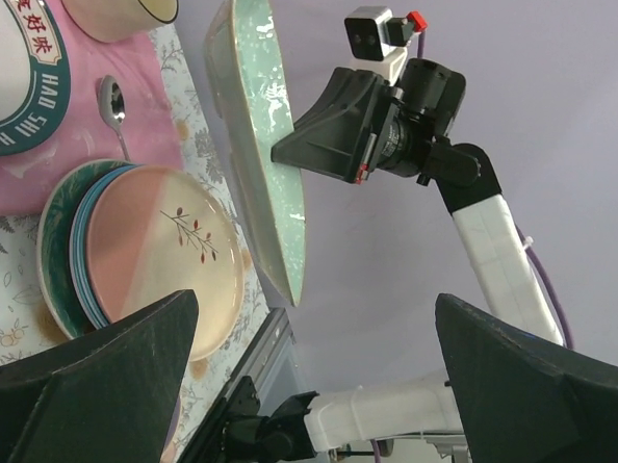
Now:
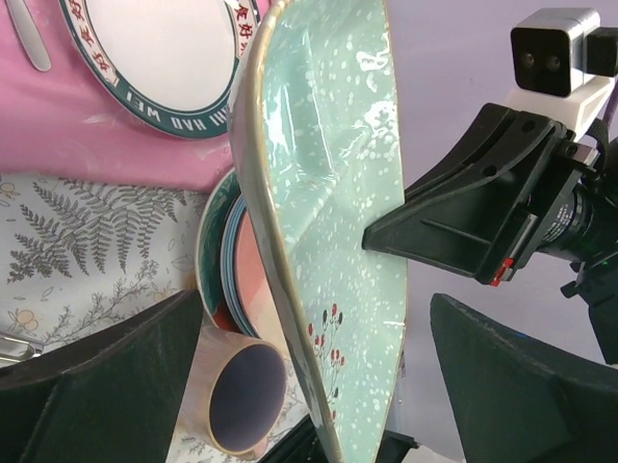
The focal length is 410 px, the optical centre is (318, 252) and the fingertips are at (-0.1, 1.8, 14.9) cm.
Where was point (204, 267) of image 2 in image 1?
[56, 294]
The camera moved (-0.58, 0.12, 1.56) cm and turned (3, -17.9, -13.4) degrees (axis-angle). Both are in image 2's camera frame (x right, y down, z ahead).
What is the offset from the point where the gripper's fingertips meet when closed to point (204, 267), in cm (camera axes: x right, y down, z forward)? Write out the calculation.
Match in image 1: (56, 294)
Lens distortion: small
Corrected for the turn = (56, 294) rotated by (-3, 17.9, 13.4) degrees = (205, 268)
Disparity in x = 205 - 204 = 1 px, too small to triangulate
Estimated depth: about 37.9 cm
Right of the camera = (x - centre x) * depth / focal length = (204 - 318) * 37.9 / 410 = -10.5 cm
Down from the camera = (y - centre y) * depth / focal length = (267 - 252) * 37.9 / 410 = 1.4 cm
From the fingertips = (right, down, depth) - fingertips = (-10.5, 1.4, 37.9) - (-0.1, 1.8, 14.9) = (-10.4, -0.4, 23.0) cm
If I closed now, would that point be between the fingertips? no
